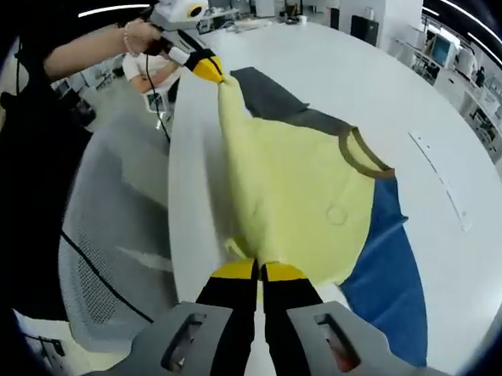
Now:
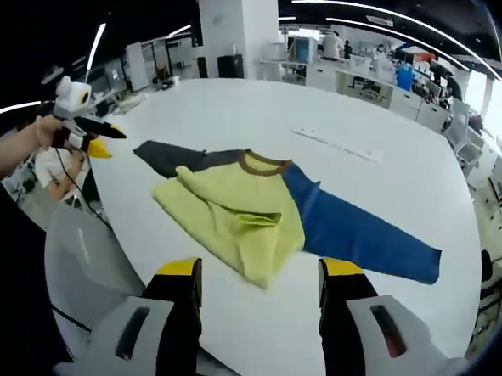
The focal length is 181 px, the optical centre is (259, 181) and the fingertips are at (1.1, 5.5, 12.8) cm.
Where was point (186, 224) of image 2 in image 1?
[243, 180]
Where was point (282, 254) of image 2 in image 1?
[318, 279]
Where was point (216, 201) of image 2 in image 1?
[288, 170]
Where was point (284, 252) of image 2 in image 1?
[321, 279]
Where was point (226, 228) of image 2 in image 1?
[275, 207]
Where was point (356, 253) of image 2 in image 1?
[379, 318]
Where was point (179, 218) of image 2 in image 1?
[240, 169]
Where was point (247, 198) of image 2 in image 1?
[325, 186]
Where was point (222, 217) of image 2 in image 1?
[281, 193]
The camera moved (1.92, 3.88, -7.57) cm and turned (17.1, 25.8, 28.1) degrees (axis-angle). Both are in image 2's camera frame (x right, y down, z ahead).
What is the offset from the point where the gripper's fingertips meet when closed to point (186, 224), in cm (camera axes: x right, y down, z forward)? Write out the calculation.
Match in image 1: (243, 180)
Lens distortion: too large to triangulate
Depth ≈ 32.1 cm
Right of the camera ≈ -14.0 cm
Down from the camera ≈ 8.2 cm
From the fingertips = (right, down, depth) − fingertips = (-14.0, 8.2, 32.1) − (1.1, 5.5, 12.8) = (-15.1, 2.7, 19.3) cm
Between the fingers? no
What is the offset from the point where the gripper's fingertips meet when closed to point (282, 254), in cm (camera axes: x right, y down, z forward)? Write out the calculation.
Match in image 1: (318, 279)
Lens distortion: noticeable, but triangulation still works here
With the camera's turn undone = (318, 279) rotated by (-17.1, -25.8, -28.1) degrees = (297, 320)
Shift in y = 320 − 254 = 66 px
Pixels from centre = 320 − 181 = 139 px
Depth = (focal length × move down − pixels from centre × move ahead) / shift = (181 × 3.88 − 139 × (-7.57)) / 66 = (702.28 − (-1052.23)) / 66 = 1754.51 / 66 = 26.6 cm
Right of the camera ≈ 3.7 cm
Down from the camera ≈ 11.4 cm
From the fingertips = (right, down, depth) − fingertips = (3.7, 11.4, 26.6) − (1.1, 5.5, 12.8) = (2.6, 5.9, 13.8) cm
Between the fingers? no
